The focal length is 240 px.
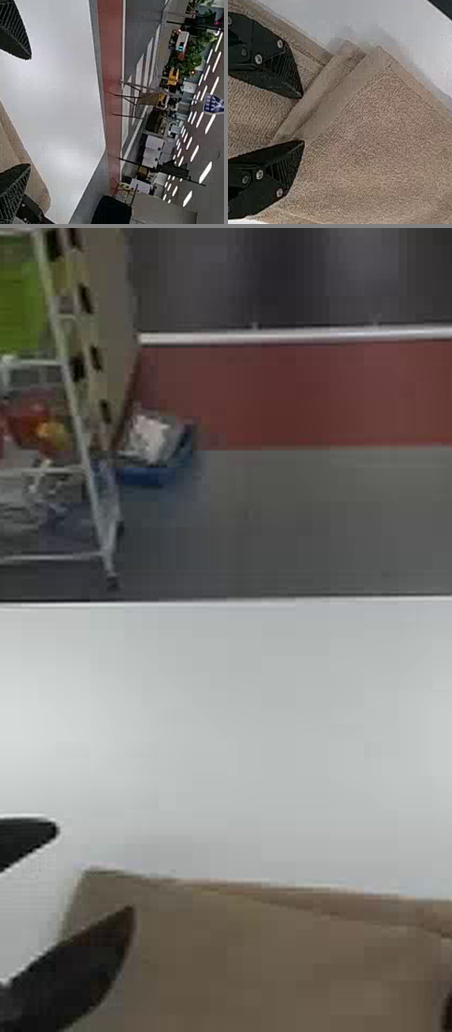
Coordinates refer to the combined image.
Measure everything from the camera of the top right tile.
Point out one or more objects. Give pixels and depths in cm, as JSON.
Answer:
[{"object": "towel", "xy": [397, 149], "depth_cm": 22.2}]

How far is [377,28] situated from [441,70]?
7.3 centimetres

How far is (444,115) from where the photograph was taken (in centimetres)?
21.2

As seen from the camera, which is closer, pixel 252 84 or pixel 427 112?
pixel 252 84

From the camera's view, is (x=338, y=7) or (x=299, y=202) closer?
(x=338, y=7)

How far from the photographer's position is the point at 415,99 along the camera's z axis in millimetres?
203

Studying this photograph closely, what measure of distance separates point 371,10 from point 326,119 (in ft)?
0.31

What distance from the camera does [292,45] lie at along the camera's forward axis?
0.615 ft

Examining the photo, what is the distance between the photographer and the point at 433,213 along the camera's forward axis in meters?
0.26

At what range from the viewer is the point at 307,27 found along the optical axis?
0.19m

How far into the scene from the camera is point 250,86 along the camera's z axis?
193 millimetres

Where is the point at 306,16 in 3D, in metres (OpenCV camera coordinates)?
(-0.024, -0.071, 0.187)

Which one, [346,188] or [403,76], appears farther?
[346,188]

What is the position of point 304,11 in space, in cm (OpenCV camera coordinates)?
(-2.5, -7.5, 18.6)

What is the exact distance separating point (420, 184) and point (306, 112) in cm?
14.1

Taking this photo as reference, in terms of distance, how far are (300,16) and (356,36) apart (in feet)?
0.14

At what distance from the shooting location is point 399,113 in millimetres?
207

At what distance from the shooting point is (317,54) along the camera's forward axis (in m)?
0.19
